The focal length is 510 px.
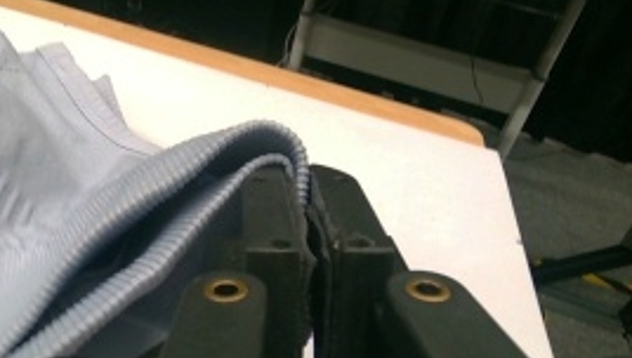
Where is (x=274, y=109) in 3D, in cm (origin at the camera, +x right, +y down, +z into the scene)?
(-3.4, -5.6, 41.5)

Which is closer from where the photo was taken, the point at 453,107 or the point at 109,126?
the point at 109,126

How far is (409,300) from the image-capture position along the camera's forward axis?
0.225 feet

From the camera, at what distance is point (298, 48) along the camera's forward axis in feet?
5.853

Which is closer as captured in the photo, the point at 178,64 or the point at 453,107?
the point at 178,64

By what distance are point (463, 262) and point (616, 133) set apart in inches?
90.18

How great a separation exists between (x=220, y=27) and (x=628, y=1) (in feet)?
4.272

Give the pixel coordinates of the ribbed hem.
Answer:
(225,168)

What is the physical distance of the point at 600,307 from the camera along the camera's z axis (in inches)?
57.14

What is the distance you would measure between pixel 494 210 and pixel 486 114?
164.0 cm

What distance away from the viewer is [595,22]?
2.083 m

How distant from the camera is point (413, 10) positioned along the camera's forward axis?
1825mm

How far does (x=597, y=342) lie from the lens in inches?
52.75

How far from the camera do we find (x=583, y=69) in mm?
2168

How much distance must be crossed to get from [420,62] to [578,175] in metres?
0.853

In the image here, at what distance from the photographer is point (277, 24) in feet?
6.047

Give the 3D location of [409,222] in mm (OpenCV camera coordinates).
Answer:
(56, 27, 327)

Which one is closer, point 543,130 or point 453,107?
point 453,107
